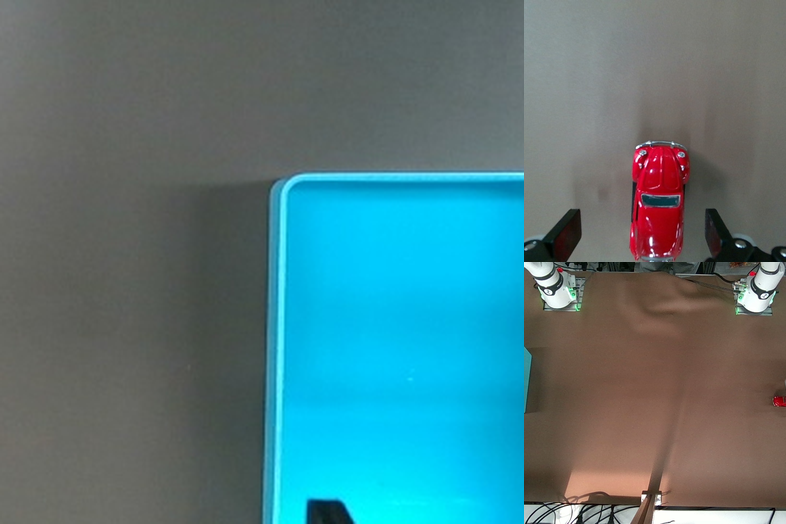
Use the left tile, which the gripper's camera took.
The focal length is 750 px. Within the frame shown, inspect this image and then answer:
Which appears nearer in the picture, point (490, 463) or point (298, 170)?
point (298, 170)

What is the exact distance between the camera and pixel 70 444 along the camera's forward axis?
22.39 inches

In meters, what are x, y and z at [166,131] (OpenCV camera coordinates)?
(-0.071, -0.096, 0.541)

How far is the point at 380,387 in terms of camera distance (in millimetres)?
604

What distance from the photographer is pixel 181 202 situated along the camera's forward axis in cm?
55.1

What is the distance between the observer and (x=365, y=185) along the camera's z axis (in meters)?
0.574

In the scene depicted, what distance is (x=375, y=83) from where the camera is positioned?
0.557 m

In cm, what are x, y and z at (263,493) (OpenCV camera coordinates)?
(0.0, 17.9, 58.4)

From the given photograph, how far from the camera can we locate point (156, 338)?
565mm

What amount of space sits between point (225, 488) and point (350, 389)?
0.125 metres

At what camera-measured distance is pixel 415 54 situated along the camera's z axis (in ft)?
1.832

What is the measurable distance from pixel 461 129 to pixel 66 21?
300 millimetres

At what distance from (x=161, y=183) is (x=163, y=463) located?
21.9 centimetres

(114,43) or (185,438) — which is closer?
(114,43)

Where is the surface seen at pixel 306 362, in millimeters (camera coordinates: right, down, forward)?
(32, 77, 591)

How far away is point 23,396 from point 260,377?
0.183 metres

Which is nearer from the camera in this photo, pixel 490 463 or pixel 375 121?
pixel 375 121

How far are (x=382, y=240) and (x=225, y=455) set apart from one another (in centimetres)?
20.6

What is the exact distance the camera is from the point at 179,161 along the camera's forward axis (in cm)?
54.6

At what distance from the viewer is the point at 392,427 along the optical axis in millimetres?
611

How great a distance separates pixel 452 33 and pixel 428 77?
1.38 inches
